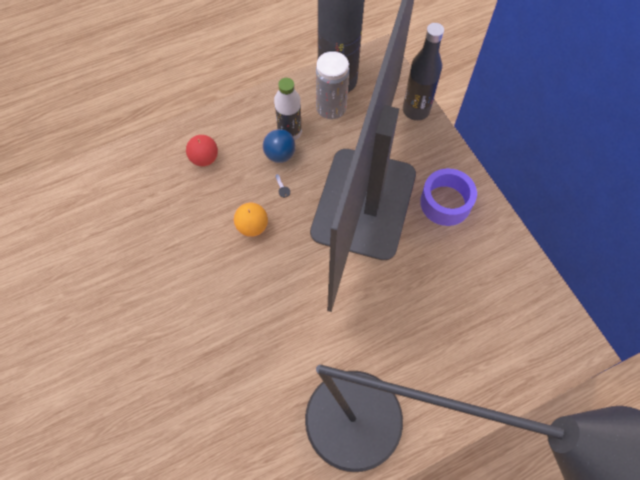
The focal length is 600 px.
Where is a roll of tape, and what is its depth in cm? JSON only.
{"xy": [452, 182], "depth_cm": 118.8}
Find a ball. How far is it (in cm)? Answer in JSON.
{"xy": [279, 146], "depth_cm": 117.3}
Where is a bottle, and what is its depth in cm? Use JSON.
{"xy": [288, 108], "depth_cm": 115.3}
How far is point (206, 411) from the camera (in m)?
1.022
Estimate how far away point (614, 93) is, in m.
1.251
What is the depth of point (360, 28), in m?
1.155
